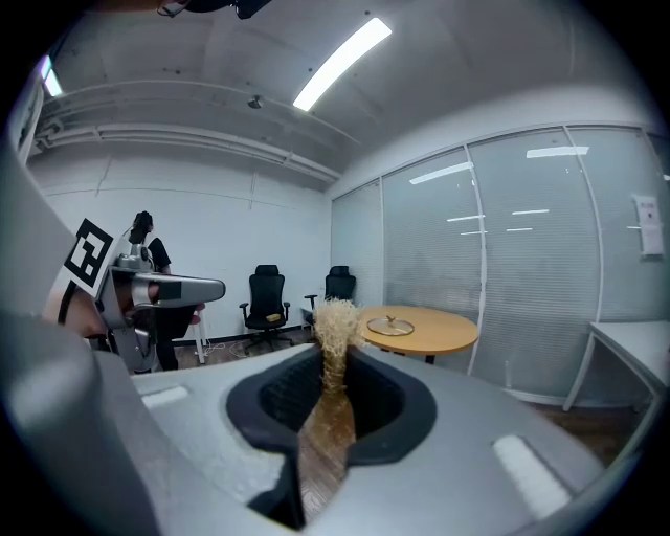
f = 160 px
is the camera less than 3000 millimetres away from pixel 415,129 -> Yes
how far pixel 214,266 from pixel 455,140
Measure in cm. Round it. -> 324 centimetres
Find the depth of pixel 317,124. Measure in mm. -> 2055 millimetres
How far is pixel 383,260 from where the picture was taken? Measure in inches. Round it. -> 75 inches
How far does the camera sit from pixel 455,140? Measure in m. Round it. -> 1.13 metres
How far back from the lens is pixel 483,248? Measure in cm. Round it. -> 106 centimetres
